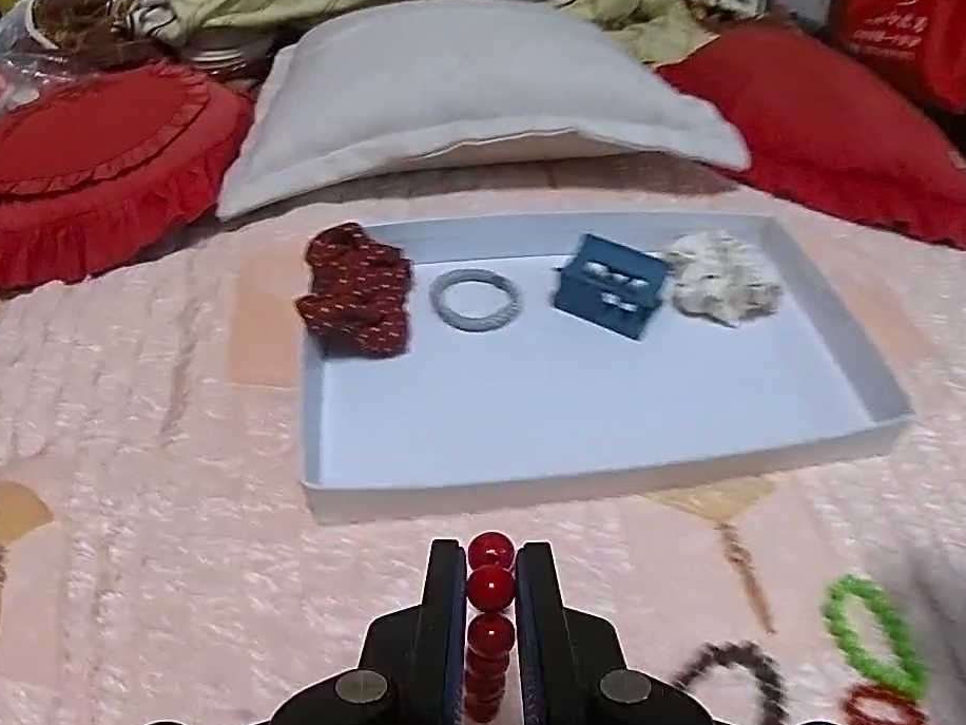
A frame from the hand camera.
- breadth of the blue hair clip located at x=613, y=287: 6.4 centimeters
- camera depth of the dark red scrunchie located at x=358, y=290: 35.6 centimeters
- depth to the white scrunchie located at x=727, y=277: 39.1 centimeters
- which nearer the white pillow located at x=484, y=100 or the white tray located at x=864, y=380: The white tray
